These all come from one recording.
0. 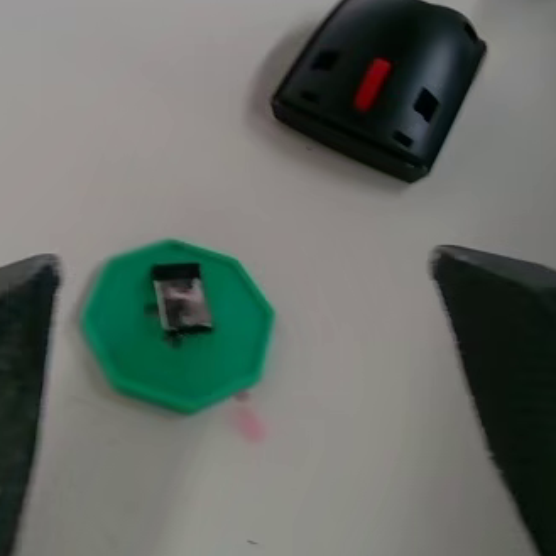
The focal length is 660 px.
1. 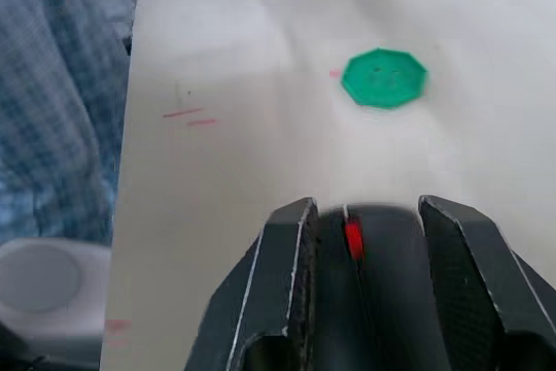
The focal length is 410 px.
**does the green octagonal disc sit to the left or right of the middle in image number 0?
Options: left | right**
left

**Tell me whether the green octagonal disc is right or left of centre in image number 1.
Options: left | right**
right

